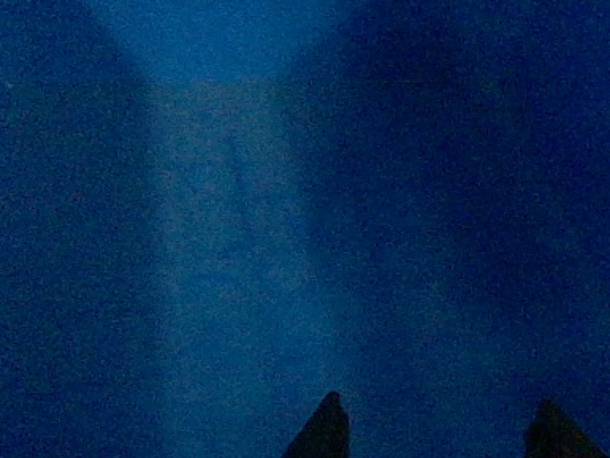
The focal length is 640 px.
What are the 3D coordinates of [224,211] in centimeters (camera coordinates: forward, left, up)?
(34.1, 4.2, 0.9)

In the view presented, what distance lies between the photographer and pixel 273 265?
1.056 feet

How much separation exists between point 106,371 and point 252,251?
9.0 centimetres

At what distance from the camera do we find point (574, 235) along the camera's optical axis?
35.5 cm

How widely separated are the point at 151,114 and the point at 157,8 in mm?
58

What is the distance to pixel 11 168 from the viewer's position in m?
0.344

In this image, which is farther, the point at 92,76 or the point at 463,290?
the point at 92,76

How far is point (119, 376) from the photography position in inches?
10.91

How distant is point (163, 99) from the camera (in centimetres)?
38.9

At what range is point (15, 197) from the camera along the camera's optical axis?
33.4 centimetres

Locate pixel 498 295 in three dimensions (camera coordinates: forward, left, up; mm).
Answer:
(325, -102, -35)

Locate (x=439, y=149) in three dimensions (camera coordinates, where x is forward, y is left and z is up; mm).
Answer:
(388, -83, 49)

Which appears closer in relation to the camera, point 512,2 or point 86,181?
point 86,181

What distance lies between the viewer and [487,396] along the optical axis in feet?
0.942

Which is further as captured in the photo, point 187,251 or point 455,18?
point 455,18

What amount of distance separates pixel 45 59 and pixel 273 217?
15.7 centimetres

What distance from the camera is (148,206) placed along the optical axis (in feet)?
1.110

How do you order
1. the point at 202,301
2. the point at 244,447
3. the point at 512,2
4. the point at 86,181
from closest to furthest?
the point at 244,447
the point at 202,301
the point at 86,181
the point at 512,2

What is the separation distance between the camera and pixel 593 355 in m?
0.307

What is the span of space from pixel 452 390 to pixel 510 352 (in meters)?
0.040

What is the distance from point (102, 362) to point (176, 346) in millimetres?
31

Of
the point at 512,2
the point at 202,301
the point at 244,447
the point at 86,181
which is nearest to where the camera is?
the point at 244,447

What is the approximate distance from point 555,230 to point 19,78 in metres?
0.314
